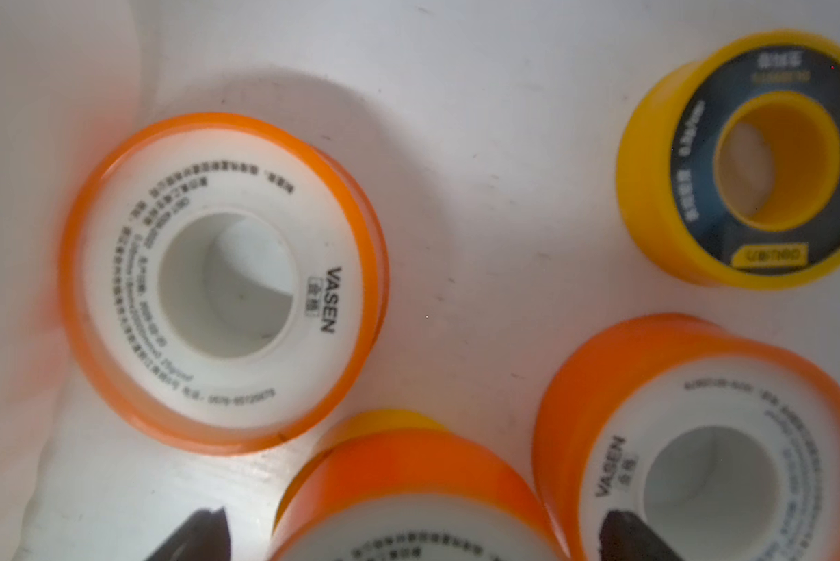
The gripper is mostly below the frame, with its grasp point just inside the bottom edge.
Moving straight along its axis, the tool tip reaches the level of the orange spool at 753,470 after 1.9 centimeters.
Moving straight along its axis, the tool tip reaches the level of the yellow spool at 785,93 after 4.8 centimeters.
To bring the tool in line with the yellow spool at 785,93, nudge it right.
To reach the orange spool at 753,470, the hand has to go right.
